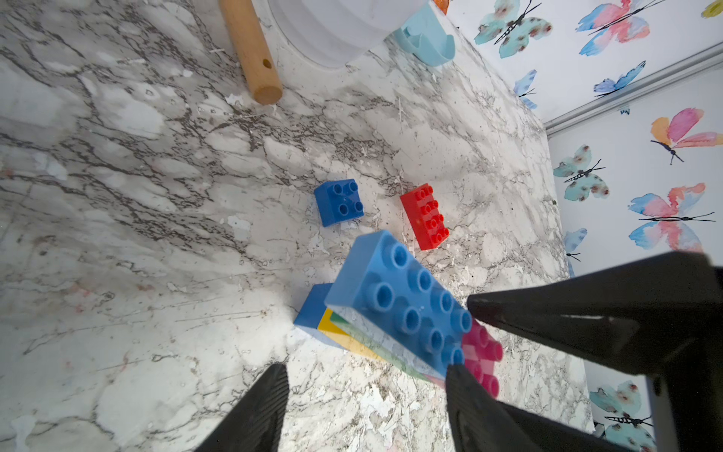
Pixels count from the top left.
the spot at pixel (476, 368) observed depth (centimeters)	10.4
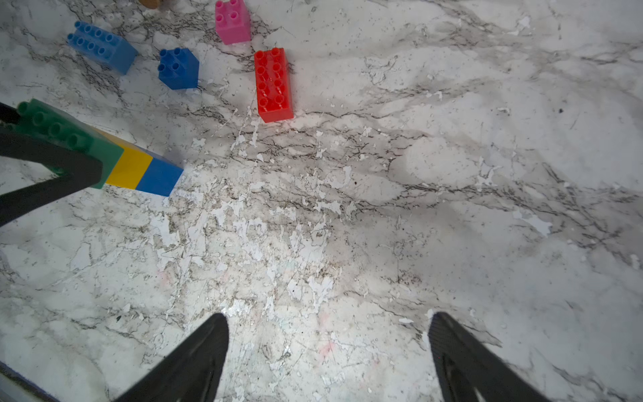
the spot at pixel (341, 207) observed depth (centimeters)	21.9
